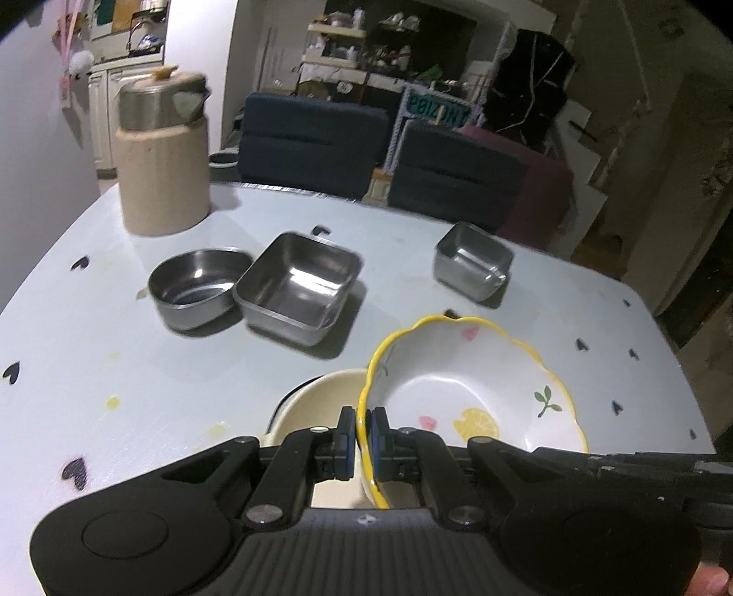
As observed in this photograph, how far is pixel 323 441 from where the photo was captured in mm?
105

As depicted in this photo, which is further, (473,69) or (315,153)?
(473,69)

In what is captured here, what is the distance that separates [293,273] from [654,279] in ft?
10.064

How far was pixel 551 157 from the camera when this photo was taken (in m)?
1.722

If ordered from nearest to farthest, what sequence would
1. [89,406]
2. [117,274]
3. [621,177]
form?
[89,406] < [117,274] < [621,177]

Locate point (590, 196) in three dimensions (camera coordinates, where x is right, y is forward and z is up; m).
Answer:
(1.611, 1.920, 0.983)

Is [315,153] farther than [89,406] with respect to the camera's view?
Yes

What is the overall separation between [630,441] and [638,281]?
9.508ft

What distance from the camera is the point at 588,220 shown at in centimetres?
208.1

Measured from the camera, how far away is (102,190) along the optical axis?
163.8 centimetres

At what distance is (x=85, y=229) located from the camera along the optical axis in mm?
368

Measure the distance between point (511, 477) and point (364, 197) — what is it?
1.004 m

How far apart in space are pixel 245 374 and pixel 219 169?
5.857 feet

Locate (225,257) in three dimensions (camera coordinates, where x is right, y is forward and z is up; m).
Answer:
(-0.149, 0.340, 0.081)

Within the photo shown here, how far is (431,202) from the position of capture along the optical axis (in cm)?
91.6

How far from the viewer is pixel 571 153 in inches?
66.38

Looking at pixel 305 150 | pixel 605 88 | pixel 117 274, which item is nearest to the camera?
pixel 117 274

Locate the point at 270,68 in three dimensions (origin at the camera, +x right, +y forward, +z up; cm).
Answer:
(-62.5, 172.1, 177.1)

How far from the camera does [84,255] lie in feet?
1.105

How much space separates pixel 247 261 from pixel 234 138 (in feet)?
6.702

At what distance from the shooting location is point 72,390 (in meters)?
0.229

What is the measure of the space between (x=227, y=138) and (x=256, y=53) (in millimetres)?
635

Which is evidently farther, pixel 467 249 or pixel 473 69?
pixel 473 69
